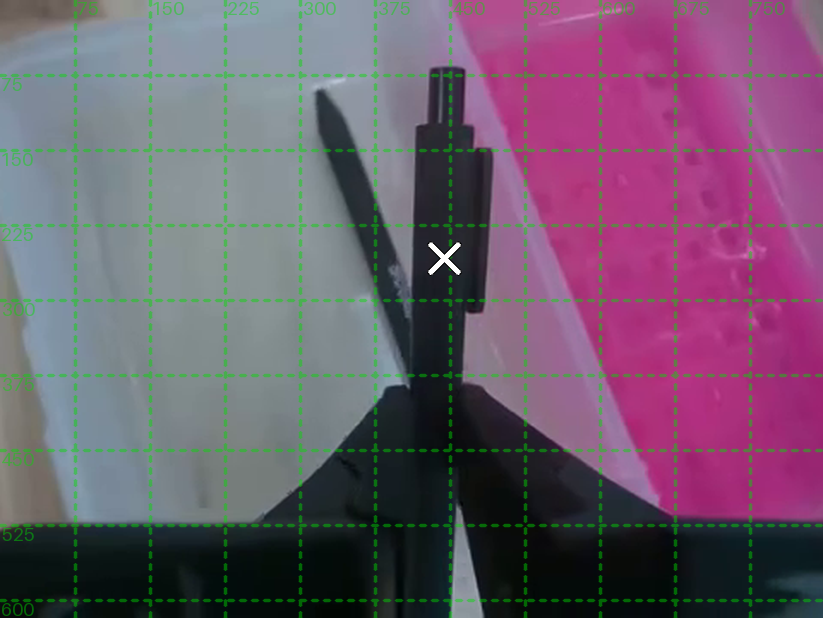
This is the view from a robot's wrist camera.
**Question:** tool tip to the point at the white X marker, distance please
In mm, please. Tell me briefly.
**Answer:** 31 mm in a straight line.

